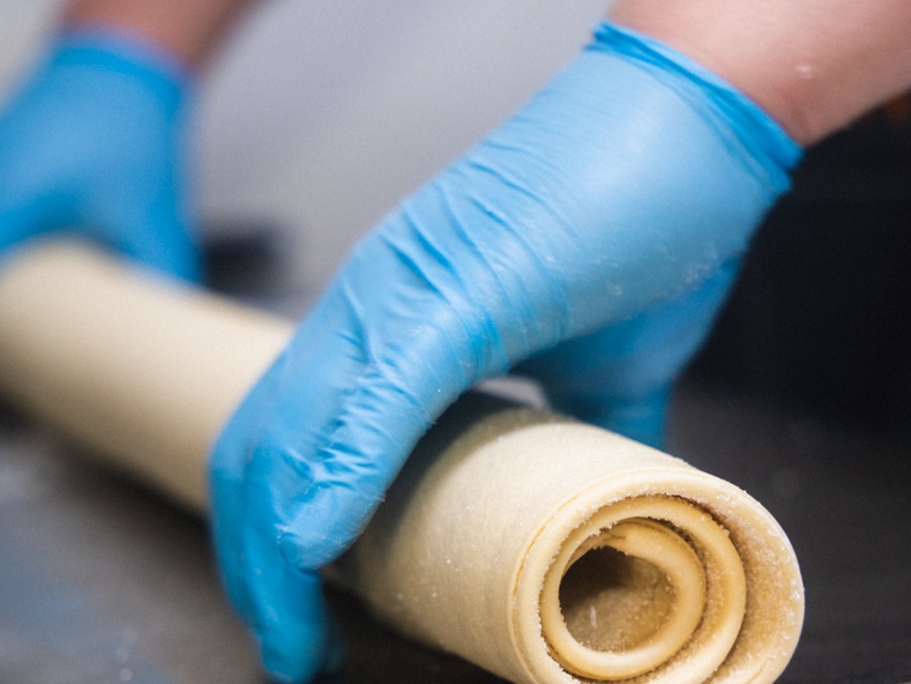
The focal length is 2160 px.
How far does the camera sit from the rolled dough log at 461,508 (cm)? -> about 52.8 cm
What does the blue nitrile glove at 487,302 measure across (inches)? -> about 3.3 in
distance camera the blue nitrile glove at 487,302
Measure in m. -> about 0.538 m
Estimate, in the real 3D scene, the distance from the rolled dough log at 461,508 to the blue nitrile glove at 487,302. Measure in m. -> about 0.052 m
